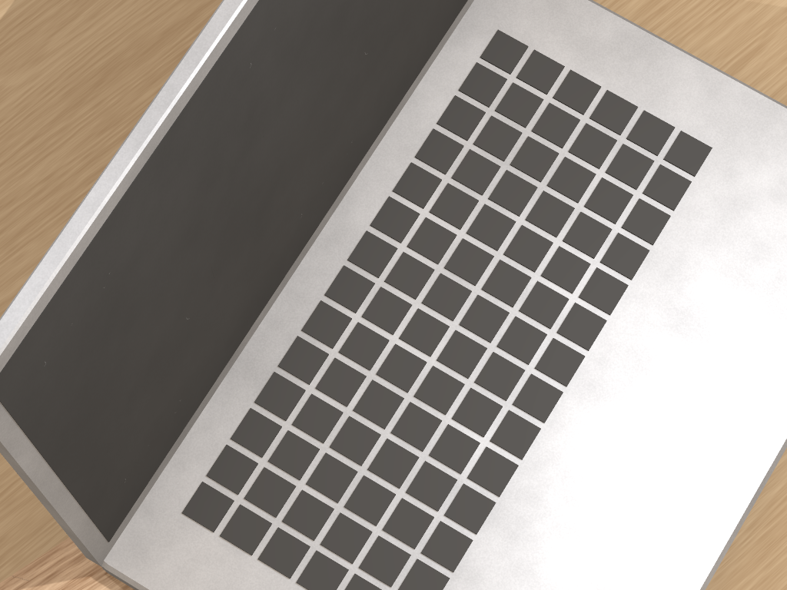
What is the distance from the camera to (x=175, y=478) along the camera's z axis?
975mm

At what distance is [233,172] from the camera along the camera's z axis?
0.89m

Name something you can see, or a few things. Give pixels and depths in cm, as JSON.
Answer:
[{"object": "laptop", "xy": [414, 309], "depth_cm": 99.9}]

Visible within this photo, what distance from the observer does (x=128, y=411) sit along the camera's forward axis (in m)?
0.91

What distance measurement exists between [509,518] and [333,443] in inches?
3.21

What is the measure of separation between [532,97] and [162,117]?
0.27 meters

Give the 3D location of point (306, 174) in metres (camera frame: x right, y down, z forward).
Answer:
(-0.036, -0.050, 0.959)

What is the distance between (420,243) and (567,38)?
0.393 ft

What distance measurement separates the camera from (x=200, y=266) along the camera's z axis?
903mm

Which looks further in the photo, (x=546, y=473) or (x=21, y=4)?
(x=21, y=4)

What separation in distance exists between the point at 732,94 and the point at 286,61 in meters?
0.25

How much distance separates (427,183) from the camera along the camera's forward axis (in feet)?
3.34

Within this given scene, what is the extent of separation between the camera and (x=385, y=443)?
3.212 ft

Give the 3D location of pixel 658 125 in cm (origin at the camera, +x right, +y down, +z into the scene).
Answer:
(11.8, -7.6, 102.7)

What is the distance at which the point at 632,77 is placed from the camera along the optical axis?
1.03 m

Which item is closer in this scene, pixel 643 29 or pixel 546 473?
pixel 546 473

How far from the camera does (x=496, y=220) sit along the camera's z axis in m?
1.01
